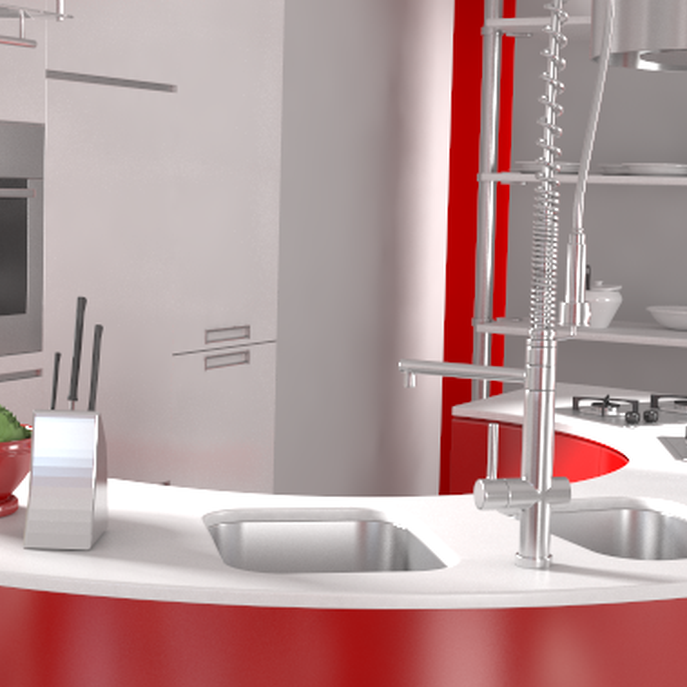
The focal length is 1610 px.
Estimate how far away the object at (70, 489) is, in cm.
219.3
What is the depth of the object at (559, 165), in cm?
542.4
